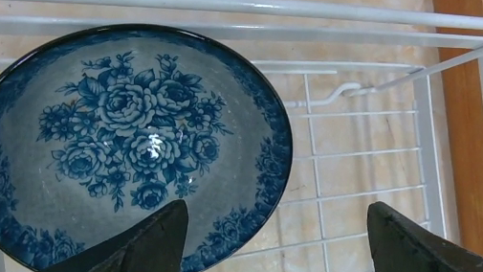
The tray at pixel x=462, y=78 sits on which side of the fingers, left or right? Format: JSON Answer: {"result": "right"}
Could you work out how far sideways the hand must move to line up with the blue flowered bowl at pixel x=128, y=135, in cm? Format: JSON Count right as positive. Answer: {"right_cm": -7.2}
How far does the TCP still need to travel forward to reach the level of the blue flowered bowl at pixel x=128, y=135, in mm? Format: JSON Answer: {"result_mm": 44}
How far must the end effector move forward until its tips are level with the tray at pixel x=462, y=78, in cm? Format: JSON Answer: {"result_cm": 17.4}
